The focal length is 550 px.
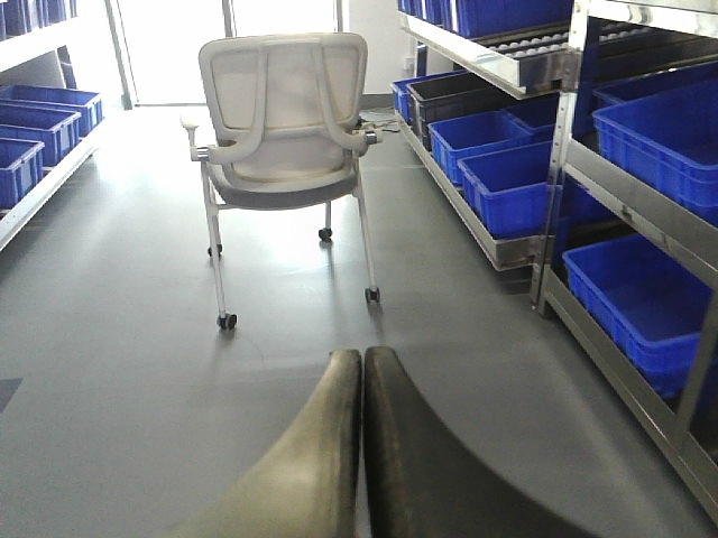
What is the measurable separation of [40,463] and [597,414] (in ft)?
4.436

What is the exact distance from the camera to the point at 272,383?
1539 mm

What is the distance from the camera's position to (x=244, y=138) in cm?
150.2

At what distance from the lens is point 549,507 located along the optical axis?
1164mm

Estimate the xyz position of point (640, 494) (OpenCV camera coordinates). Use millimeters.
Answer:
(604, 515, 1177)

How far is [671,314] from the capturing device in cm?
141.8

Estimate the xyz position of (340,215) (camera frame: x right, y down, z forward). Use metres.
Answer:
(-0.065, -0.165, 2.515)

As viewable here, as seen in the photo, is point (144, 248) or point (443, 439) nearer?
point (443, 439)

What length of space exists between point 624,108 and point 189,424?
1321 millimetres

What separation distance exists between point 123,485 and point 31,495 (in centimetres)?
19.9

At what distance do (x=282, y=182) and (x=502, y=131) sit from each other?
1.220 meters

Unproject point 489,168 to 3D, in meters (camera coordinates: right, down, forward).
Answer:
(0.493, -0.305, 2.022)

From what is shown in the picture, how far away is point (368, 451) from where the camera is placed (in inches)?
4.16

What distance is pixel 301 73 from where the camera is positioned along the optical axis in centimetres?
144.7

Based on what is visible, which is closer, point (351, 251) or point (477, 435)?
point (477, 435)

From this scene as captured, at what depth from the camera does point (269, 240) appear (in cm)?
232.8

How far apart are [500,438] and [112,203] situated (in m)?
2.207

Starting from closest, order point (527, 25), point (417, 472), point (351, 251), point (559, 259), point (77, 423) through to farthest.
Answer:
1. point (417, 472)
2. point (77, 423)
3. point (559, 259)
4. point (527, 25)
5. point (351, 251)

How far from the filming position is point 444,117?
8.402ft

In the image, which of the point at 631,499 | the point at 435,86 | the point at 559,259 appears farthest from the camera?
the point at 435,86

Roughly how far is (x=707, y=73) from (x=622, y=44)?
0.871ft

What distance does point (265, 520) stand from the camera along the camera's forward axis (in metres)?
0.060

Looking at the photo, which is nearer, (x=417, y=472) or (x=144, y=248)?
(x=417, y=472)
